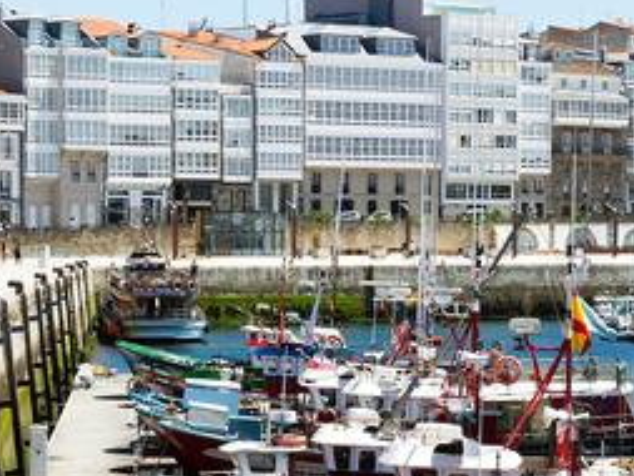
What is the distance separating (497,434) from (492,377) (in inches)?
182

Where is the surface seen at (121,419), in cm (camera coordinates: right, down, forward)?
(-454, 422, 5877)

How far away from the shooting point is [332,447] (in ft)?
141

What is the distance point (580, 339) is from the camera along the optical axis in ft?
124

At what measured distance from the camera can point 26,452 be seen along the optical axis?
178 feet

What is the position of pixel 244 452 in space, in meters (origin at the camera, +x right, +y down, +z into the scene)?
(-1.28, 3.78, 44.63)

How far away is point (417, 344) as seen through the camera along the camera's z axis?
62.5m

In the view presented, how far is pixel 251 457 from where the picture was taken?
4472 cm

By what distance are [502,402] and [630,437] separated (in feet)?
19.7

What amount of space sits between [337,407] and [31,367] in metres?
10.3

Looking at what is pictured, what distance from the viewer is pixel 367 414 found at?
49.0 metres

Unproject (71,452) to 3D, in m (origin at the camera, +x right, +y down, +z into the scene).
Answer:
(-5.03, 4.39, 51.87)

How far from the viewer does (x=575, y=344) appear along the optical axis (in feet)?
123

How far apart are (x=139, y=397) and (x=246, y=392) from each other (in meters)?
8.20

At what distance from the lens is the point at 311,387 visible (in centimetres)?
5509

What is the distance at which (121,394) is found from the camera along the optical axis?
6536 cm

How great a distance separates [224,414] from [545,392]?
40.2 feet

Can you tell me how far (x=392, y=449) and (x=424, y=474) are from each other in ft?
2.71
